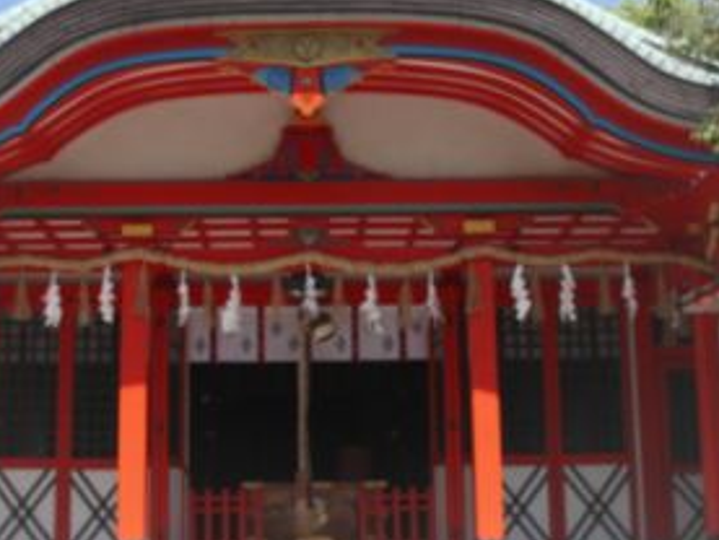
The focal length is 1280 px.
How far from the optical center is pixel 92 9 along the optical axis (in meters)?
10.4

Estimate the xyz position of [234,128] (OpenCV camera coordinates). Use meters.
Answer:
(-1.20, -1.36, 12.18)

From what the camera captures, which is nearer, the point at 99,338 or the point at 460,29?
the point at 460,29

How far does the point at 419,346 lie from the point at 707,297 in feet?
14.9

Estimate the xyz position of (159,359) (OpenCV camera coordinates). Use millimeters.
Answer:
(-2292, 1024, 14608)

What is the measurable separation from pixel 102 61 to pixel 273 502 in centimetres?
746

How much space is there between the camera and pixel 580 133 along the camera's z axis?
1153 centimetres

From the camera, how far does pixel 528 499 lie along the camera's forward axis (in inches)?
575

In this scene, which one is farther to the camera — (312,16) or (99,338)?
(99,338)

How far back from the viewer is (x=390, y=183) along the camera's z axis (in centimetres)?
1250

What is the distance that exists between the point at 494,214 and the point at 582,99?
193cm

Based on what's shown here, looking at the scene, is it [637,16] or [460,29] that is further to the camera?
[637,16]

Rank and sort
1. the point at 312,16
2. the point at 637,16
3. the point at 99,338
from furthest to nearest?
the point at 637,16
the point at 99,338
the point at 312,16

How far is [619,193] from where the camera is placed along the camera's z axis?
12.5 m

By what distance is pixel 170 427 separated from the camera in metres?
14.8

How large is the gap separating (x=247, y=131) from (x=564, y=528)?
587 centimetres

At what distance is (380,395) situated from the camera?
19238 millimetres

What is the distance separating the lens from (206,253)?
45.1 feet

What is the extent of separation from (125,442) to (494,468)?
135 inches

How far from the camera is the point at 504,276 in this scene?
48.3ft

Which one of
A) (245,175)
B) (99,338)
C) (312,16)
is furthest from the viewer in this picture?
(99,338)

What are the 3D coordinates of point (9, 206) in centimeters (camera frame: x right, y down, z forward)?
(-341, -62, 1231)

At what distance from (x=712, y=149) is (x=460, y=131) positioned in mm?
2452
